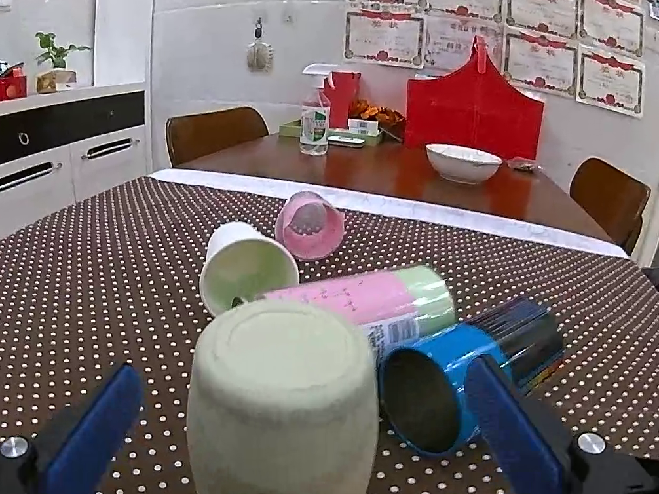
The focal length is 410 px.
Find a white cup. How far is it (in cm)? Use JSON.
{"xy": [247, 264], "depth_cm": 30.1}
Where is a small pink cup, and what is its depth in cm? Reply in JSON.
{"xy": [308, 225], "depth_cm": 42.1}
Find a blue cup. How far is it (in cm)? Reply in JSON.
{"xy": [425, 405], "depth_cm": 20.2}
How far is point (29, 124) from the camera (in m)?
1.041
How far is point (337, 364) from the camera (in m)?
0.119
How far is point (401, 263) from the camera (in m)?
0.427
